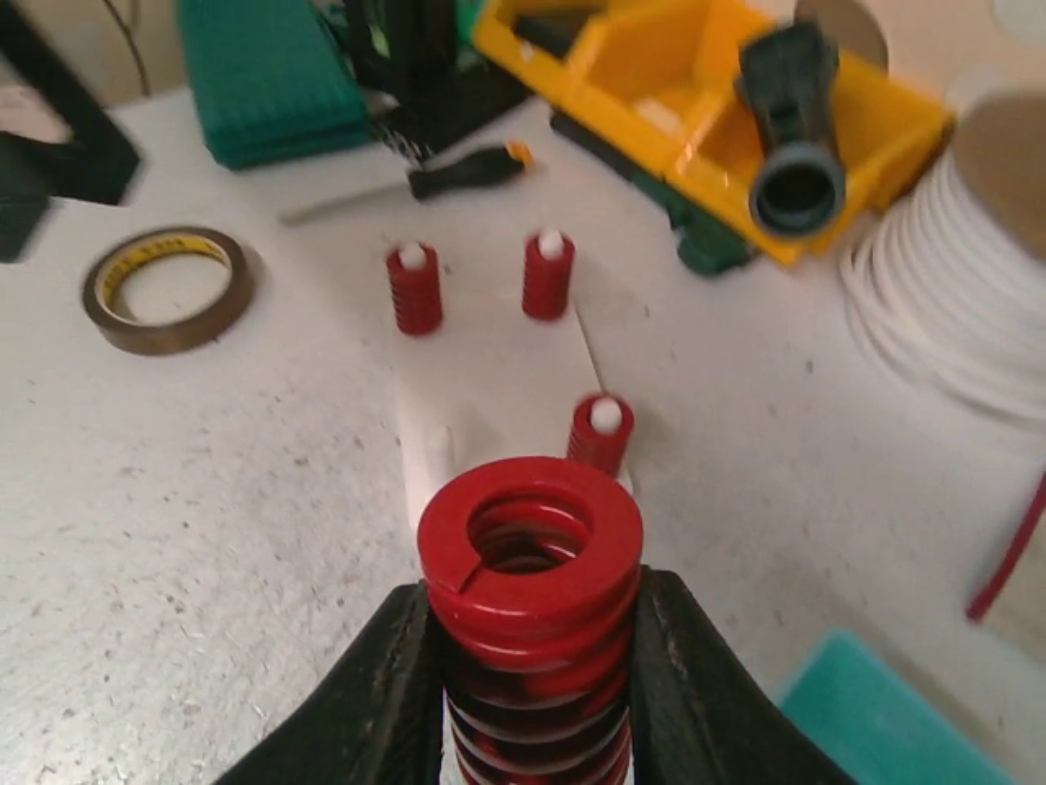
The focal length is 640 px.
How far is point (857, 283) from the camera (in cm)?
41.5
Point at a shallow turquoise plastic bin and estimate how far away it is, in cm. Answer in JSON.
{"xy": [847, 702], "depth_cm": 26.2}
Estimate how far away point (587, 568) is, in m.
0.082
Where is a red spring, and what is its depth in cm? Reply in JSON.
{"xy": [528, 540], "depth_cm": 10.2}
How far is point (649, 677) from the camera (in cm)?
7.8
